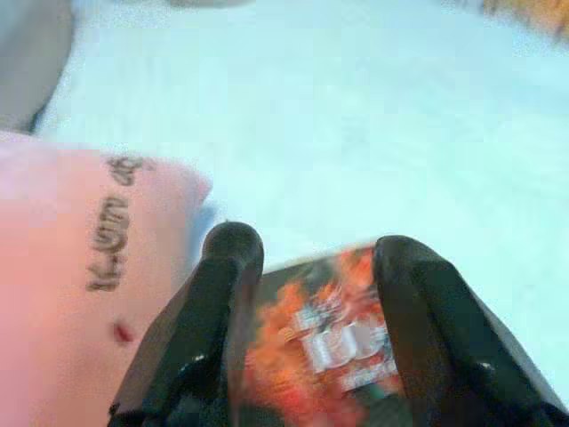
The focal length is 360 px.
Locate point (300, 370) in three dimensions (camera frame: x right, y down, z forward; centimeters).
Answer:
(0.8, 9.0, 20.8)

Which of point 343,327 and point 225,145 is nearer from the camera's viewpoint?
point 343,327

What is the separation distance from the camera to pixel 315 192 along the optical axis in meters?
0.319

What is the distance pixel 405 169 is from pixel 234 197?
0.523 feet

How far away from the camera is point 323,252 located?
27.2cm

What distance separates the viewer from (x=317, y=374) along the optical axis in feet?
0.677

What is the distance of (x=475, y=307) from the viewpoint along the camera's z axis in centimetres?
6.6

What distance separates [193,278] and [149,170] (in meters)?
0.150

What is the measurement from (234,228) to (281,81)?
1.327 ft

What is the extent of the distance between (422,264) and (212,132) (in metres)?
0.349

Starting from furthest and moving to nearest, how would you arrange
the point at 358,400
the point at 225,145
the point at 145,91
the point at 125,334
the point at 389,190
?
the point at 145,91 > the point at 225,145 > the point at 389,190 > the point at 358,400 > the point at 125,334

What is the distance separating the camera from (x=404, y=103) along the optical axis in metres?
0.415

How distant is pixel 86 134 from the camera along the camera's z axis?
40.1 centimetres

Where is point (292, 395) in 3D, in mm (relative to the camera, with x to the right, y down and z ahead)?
(4, 100, 200)

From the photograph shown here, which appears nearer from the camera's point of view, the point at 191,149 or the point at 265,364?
the point at 265,364

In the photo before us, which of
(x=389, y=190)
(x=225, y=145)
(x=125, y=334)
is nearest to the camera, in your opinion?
(x=125, y=334)

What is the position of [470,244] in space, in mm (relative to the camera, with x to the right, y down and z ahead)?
(140, 23, 274)

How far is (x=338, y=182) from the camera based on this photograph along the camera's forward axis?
327 mm

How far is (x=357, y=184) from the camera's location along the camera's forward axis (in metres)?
0.324

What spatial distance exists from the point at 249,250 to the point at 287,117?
338 millimetres

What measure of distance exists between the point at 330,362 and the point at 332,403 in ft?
0.071

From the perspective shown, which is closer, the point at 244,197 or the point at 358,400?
the point at 358,400

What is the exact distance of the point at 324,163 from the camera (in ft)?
1.140
